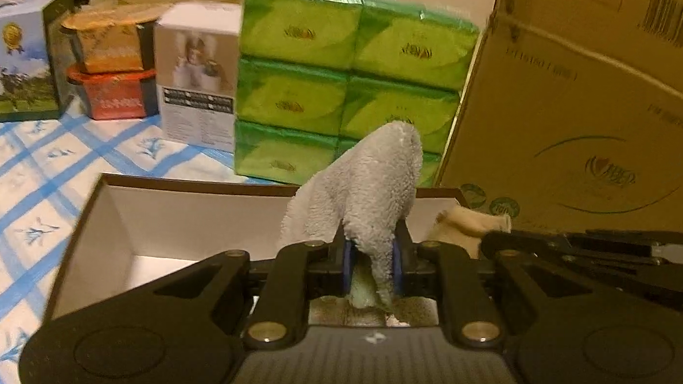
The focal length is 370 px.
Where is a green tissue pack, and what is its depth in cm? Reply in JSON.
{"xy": [282, 94], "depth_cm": 41.2}
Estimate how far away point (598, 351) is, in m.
0.046
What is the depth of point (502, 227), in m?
0.220
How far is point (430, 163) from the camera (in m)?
0.457
